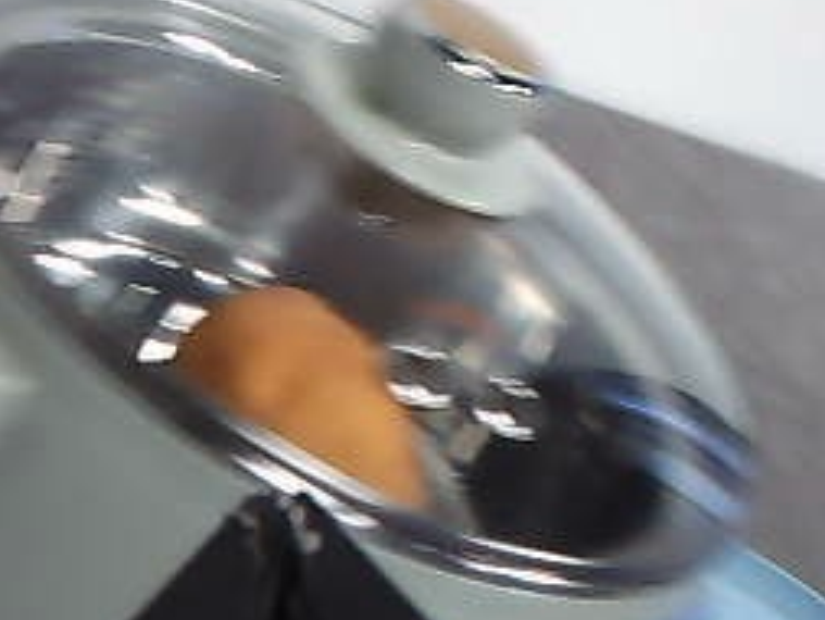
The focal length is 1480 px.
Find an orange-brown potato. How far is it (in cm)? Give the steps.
Pixel: (278, 357)
Opposite edges: (210, 317), (411, 431)
Size in the image = sqrt((411 - 210)**2 + (431 - 317)**2) = 231 px
Physical size ~ 6.2 cm
Distance from the camera = focal length * physical size / size in the image = 1480 * 6.2 / 231 = 39.7 cm
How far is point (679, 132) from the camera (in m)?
1.137
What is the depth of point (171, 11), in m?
0.438
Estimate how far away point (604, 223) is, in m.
0.465
